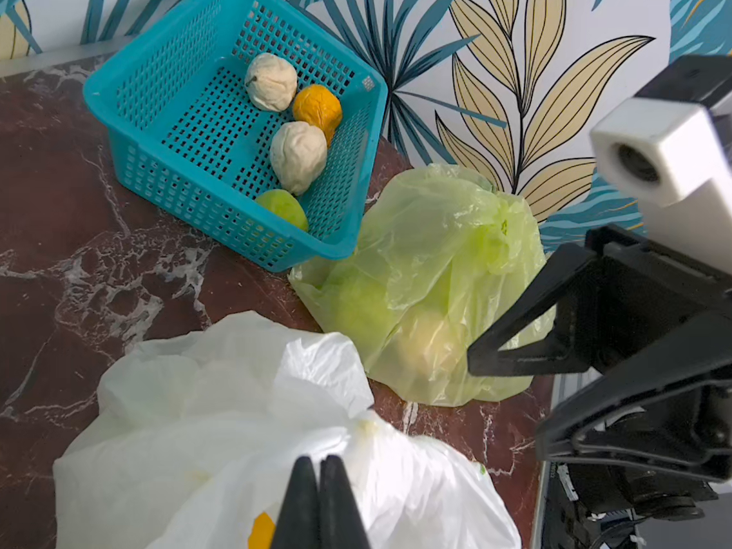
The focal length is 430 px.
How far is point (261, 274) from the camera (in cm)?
46.7
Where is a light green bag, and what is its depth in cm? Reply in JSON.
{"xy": [444, 262], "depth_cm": 41.8}
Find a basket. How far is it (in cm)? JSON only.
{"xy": [191, 133], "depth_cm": 52.3}
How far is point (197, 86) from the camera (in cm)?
56.7
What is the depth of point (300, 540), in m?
0.070
